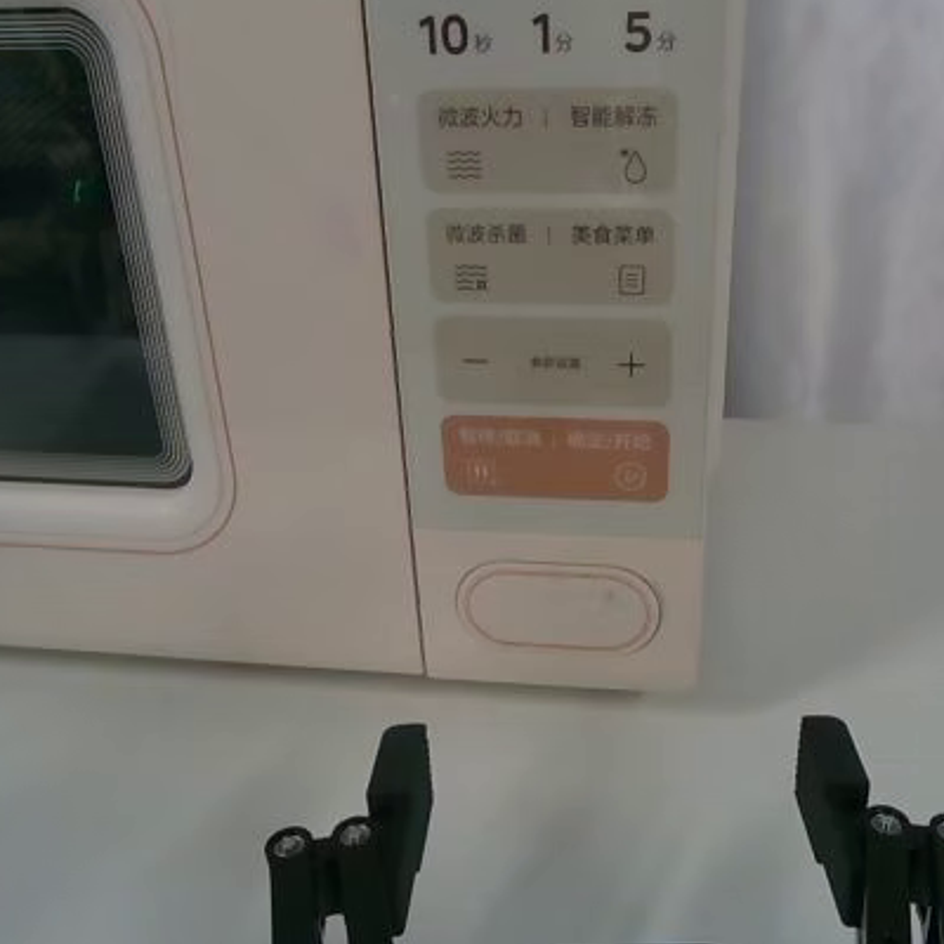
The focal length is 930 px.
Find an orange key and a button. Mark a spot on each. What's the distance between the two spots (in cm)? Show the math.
Orange key: at (555, 459), depth ≈ 24.1 cm
Button: at (555, 605), depth ≈ 26.0 cm
Difference across the image ≈ 4.1 cm
Depth difference = 26.0 − 24.1 = 1.9 cm
Total distance = √(difference across the image² + depth difference²) = √(4.1² + 1.9²) = 4.5 cm
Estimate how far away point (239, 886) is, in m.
0.227
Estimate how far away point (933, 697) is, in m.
0.288
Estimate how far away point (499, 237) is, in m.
0.219
